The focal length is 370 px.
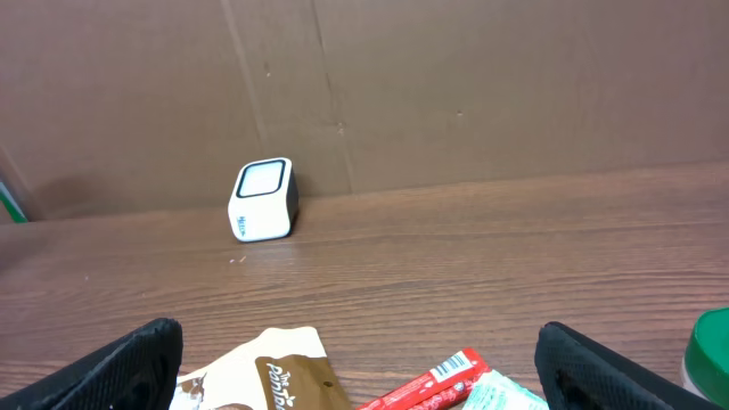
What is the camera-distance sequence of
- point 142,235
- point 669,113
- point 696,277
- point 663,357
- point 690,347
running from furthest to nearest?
point 142,235 > point 669,113 > point 696,277 > point 663,357 > point 690,347

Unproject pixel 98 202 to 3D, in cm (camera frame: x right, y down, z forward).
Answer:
(-58.5, -0.3, 81.5)

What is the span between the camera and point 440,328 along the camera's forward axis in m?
0.341

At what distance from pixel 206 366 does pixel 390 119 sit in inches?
16.84

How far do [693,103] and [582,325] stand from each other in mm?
403

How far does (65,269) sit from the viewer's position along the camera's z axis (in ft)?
1.937

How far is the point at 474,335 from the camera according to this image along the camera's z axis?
32.6 cm

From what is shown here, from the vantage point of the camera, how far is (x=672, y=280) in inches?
13.45

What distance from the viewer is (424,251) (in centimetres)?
45.9

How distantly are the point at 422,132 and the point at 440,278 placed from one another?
272 mm

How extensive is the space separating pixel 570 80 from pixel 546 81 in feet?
0.103

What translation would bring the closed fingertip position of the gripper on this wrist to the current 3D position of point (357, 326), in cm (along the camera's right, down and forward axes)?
(-0.4, 8.6, 26.7)

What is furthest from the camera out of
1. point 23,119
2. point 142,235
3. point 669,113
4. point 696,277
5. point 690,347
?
point 23,119

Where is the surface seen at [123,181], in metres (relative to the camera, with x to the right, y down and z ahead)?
(-0.501, -0.046, 0.773)

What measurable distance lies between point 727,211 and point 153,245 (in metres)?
0.798

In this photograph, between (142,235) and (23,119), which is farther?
(23,119)

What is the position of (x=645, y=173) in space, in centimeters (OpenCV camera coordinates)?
(41.7, -4.4, 53.7)

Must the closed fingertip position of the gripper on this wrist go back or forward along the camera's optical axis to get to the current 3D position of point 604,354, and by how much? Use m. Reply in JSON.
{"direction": "back", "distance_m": 0.022}

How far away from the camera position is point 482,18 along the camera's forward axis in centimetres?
50.6

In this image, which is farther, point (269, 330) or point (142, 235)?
point (142, 235)

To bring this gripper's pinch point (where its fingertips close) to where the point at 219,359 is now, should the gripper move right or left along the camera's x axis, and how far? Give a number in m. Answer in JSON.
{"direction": "left", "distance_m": 0.126}

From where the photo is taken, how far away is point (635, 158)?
21.52 inches

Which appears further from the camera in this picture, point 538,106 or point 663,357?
point 538,106

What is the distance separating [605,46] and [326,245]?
18.25 inches

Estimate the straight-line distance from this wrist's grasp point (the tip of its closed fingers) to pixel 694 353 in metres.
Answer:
0.211

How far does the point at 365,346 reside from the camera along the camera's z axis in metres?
0.338

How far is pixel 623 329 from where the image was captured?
0.995 ft
